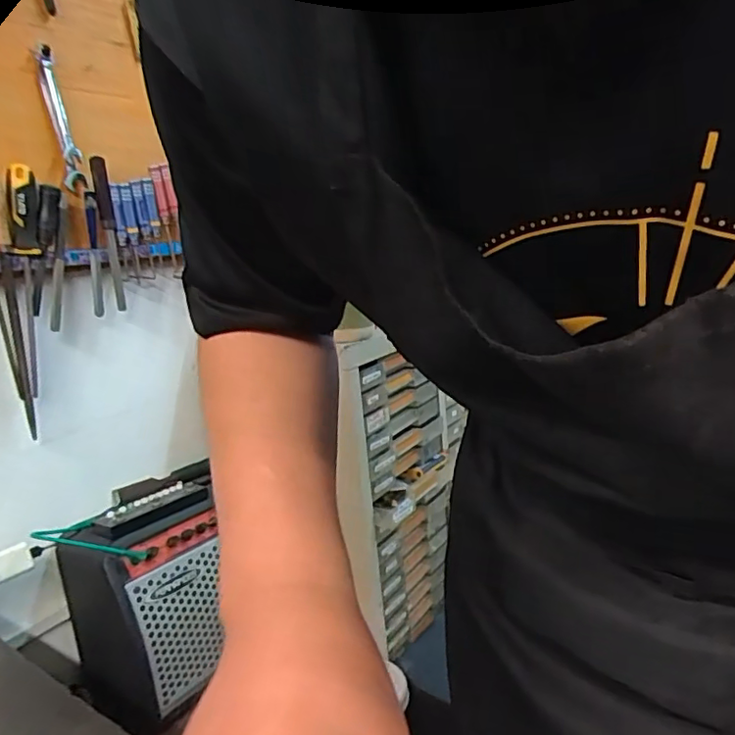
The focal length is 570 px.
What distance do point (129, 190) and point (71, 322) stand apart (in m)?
0.213

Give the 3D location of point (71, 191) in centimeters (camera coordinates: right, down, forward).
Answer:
(-41.1, -24.4, 78.9)

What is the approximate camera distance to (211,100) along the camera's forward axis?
264 millimetres

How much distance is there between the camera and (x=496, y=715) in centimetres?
50.0

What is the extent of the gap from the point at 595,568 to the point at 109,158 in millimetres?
804

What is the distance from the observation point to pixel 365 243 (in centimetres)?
25.2

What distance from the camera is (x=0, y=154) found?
72.0 centimetres

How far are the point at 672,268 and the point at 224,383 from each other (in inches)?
10.33

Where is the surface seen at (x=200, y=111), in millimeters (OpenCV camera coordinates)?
(-81, -124, 276)

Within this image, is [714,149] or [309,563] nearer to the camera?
[714,149]

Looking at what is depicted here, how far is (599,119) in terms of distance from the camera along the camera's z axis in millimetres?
190

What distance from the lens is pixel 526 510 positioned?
1.522 ft

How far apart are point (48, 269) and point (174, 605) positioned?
500 millimetres

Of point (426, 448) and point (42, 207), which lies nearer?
point (42, 207)

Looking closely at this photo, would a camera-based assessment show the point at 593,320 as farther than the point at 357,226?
No

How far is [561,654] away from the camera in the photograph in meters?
0.449

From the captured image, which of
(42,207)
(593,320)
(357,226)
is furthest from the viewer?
(42,207)

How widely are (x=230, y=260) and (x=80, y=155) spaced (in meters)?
0.625

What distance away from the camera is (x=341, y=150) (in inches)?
8.87

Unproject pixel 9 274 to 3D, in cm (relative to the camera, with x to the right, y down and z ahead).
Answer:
(-45.9, -11.9, 73.0)

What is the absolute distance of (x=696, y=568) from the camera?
1.157 ft

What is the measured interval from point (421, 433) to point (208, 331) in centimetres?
67.2

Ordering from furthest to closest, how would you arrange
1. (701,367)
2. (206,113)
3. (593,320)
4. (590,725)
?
(590,725)
(206,113)
(593,320)
(701,367)
